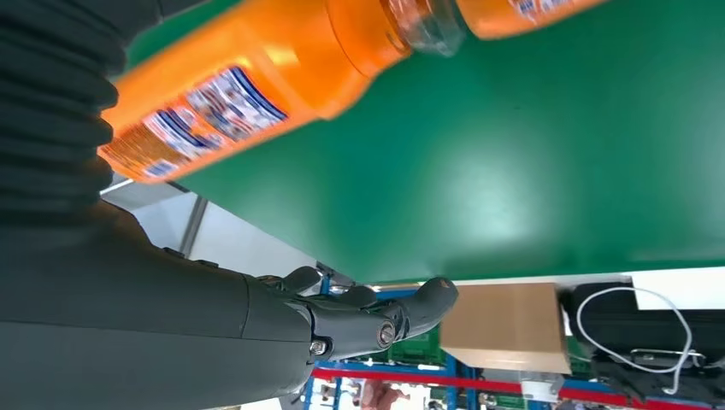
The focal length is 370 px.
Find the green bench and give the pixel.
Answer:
[514, 171]

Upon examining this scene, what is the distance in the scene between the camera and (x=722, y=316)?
0.563 metres

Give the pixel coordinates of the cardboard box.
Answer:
[509, 325]

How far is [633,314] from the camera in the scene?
0.600 metres

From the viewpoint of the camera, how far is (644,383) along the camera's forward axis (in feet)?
1.928

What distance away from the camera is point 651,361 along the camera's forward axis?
22.72 inches
